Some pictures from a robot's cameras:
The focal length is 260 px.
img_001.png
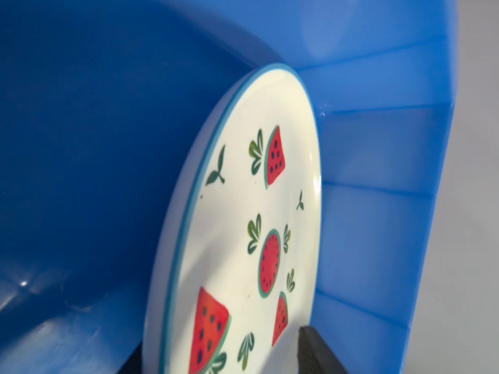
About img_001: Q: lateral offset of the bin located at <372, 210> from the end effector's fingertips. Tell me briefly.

12.1 centimetres right.

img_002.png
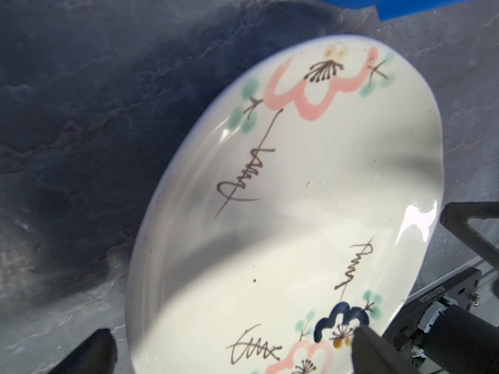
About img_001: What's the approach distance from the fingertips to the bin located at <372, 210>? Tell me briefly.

About 12.2 centimetres along the axis.

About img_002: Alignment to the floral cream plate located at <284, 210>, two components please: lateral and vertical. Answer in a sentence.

Shift it 3.1 centimetres right and 2.4 centimetres up.

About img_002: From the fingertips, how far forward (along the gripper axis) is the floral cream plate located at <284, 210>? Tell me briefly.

About 5.3 centimetres along the axis.

